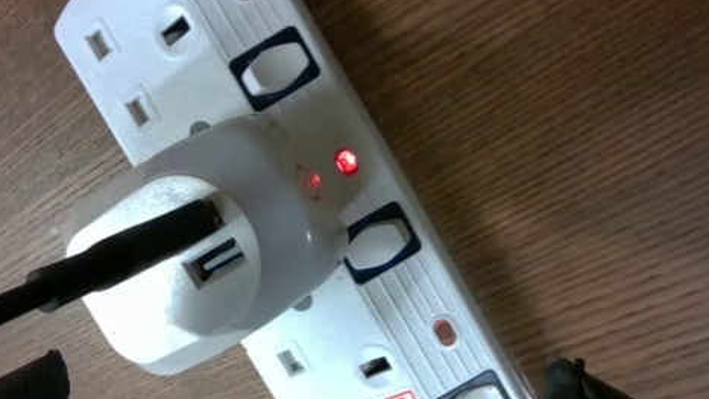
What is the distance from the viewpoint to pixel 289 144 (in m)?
0.11

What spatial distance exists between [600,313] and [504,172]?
0.163 ft

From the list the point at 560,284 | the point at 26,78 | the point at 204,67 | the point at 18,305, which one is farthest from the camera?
the point at 26,78

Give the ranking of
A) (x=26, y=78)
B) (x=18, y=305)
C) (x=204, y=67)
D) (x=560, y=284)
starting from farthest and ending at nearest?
(x=26, y=78) → (x=560, y=284) → (x=204, y=67) → (x=18, y=305)

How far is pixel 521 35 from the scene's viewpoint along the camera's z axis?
0.14 metres

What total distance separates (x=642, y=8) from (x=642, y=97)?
0.02 metres

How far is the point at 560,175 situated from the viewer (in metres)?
0.14

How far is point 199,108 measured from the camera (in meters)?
0.13

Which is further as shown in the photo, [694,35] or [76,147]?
[76,147]

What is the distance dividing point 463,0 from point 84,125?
13.5cm

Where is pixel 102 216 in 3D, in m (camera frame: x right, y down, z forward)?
(-0.058, 0.004, 0.108)

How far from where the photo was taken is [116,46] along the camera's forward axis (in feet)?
0.44

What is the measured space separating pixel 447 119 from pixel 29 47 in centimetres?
15.0

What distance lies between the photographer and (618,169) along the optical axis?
140 mm

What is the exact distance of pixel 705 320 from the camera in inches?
5.70

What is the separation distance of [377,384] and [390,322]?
19 mm

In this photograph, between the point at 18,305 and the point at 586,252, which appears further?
the point at 586,252

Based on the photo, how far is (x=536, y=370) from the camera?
157mm

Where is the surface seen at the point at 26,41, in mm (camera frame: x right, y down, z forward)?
(-119, -58, 167)

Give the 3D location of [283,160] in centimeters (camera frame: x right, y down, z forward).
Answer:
(-1.6, -0.9, 10.6)

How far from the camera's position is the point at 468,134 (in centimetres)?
14.5

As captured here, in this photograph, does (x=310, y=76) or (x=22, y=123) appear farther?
(x=22, y=123)

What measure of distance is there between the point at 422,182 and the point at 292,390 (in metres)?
0.07
